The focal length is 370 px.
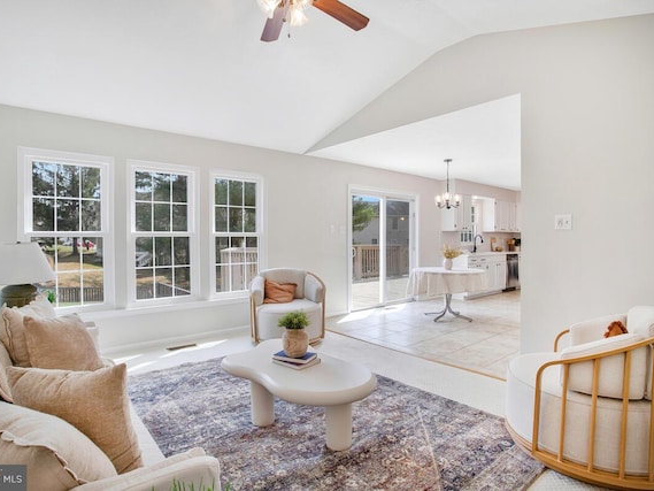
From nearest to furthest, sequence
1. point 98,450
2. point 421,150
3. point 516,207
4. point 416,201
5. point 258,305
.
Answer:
point 98,450 → point 258,305 → point 421,150 → point 416,201 → point 516,207

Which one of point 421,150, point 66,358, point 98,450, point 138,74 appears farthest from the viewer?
point 421,150

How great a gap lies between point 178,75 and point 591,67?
3.36 meters

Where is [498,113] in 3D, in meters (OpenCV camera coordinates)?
(1.64, -1.27, 3.65)

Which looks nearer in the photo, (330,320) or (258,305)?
(258,305)

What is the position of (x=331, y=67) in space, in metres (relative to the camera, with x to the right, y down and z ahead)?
(0.04, -1.73, 3.63)

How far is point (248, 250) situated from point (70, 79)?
2667 mm

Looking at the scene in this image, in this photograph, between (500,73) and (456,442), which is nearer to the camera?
(456,442)

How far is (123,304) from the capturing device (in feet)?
13.2

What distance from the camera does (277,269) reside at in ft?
15.5

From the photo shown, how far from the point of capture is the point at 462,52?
3.57 m

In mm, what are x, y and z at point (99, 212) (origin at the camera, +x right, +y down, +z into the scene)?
(-2461, -359, 3947)

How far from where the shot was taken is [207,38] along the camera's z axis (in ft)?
9.93

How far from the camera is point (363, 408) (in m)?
2.72

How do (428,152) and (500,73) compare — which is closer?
(500,73)

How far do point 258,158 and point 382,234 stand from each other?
9.26 ft

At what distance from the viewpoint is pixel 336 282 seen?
5918 millimetres

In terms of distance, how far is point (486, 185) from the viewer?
874cm

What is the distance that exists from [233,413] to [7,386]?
1437 millimetres

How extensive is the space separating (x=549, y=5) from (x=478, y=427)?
2.95m

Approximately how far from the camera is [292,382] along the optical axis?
2151mm

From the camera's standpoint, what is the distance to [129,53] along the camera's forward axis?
2991mm

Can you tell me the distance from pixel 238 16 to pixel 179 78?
866 millimetres
